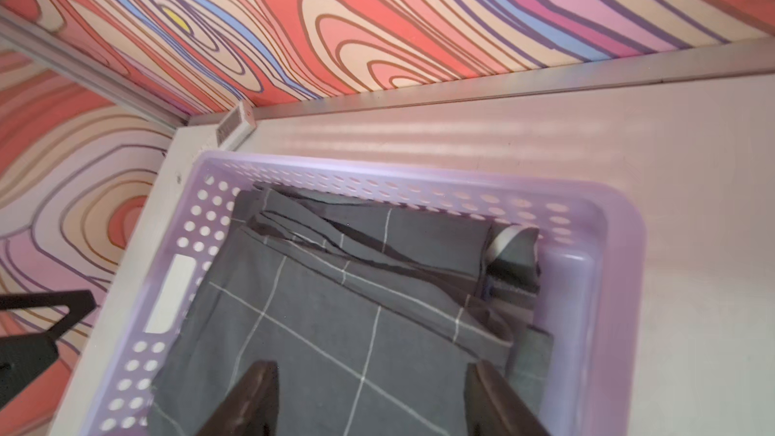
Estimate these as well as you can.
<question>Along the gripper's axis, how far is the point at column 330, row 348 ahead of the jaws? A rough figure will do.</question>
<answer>about 0.08 meters</answer>
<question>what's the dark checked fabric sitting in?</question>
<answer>a light purple plastic basket</answer>
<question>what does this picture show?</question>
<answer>A wrist-camera view of gripper fingers over a lilac basket holding a folded dark grey cloth on a white table.</answer>
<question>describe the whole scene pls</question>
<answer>A lilac plastic basket with perforated sides sits on a white surface, with a dark grey cloth with light lines folded inside it. Behind and to the left are panels with a colorful swirly pattern, and a small white object sits near the corner. Dark gripper fingers show at the bottom, and another dark gripper-like part pokes in from the left.</answer>
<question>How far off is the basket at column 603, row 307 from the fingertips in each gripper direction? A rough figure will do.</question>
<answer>0.08 meters to the right, then 0.01 meters up, then 0.02 meters forward</answer>
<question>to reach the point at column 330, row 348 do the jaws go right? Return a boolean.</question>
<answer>false</answer>
